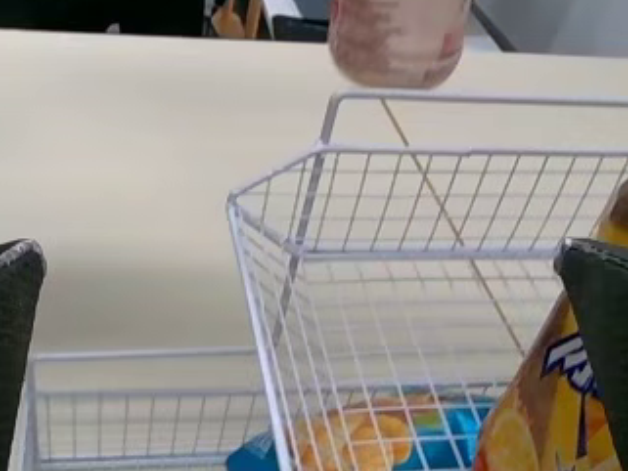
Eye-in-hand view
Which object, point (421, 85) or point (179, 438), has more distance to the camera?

point (179, 438)

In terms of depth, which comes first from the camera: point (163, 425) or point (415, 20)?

point (415, 20)

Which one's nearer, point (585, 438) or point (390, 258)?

point (585, 438)

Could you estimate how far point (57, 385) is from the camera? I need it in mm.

419 millimeters

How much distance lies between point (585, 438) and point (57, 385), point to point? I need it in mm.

304 millimeters

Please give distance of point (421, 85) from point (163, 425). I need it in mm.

229 millimeters

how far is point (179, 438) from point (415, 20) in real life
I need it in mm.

248 millimeters

